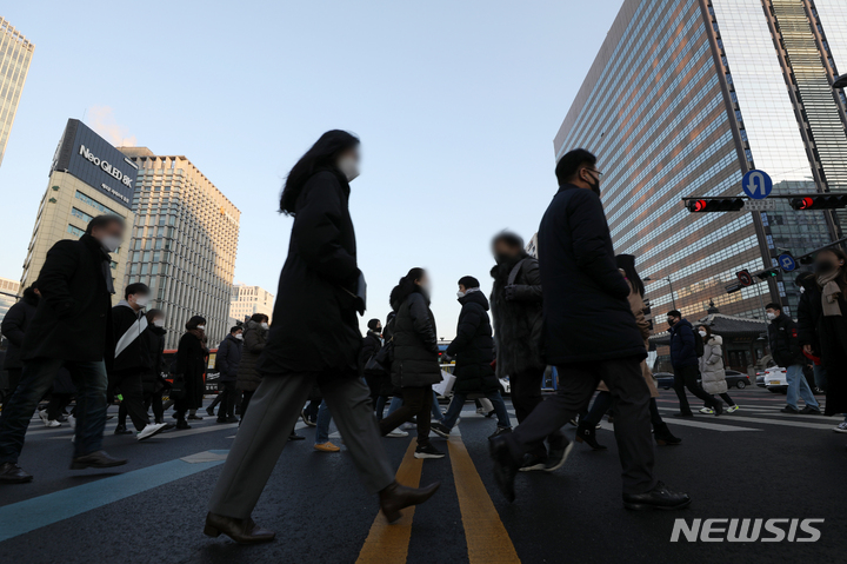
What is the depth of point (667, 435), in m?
4.082
